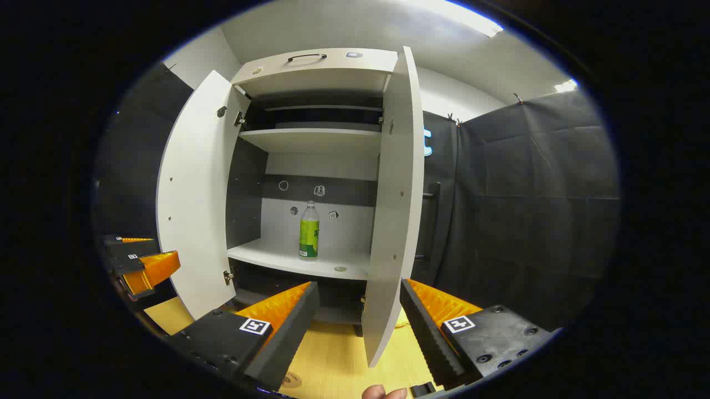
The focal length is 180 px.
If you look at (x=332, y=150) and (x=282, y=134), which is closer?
(x=282, y=134)

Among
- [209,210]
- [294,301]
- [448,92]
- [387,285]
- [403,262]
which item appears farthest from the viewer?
[448,92]

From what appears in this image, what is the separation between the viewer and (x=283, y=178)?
746 mm

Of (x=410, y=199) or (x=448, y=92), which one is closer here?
(x=410, y=199)

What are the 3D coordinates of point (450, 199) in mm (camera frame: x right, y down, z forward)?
(678, -35, 1148)

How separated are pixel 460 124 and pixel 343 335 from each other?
1726 millimetres

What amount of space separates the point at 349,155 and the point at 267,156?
1.244 ft

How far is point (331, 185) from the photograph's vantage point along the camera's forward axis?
0.77 metres

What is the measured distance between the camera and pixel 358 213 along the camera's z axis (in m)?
0.78

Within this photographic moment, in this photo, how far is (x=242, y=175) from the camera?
0.54 meters

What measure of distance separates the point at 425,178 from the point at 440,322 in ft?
3.85

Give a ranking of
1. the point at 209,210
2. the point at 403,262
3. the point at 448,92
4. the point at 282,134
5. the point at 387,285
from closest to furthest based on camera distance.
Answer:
the point at 403,262 < the point at 387,285 < the point at 209,210 < the point at 282,134 < the point at 448,92

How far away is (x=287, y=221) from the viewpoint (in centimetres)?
75.2

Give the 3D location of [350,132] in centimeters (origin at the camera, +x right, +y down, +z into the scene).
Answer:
(-1.7, -23.4, 47.6)

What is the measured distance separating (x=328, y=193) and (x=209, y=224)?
50.5 cm

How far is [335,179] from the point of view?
768 millimetres

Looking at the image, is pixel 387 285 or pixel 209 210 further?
pixel 209 210

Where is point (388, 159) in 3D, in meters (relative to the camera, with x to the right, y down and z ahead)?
(0.070, -0.109, 0.369)

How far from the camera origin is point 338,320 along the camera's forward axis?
19.16 inches

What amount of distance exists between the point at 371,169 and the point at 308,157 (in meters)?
0.29

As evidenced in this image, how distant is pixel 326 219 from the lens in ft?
2.52

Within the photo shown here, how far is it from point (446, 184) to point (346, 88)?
999mm

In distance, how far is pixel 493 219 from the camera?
79.7 cm
